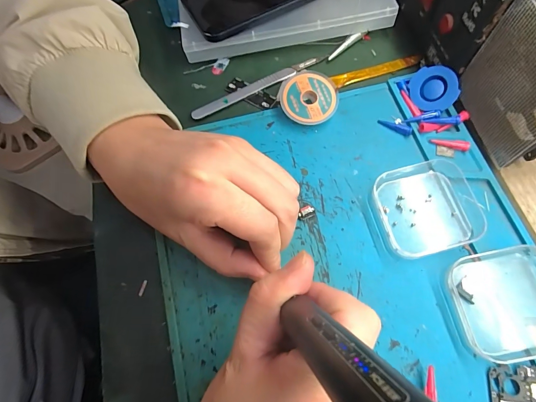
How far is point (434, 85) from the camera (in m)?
0.248
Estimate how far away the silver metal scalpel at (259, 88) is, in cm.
27.1
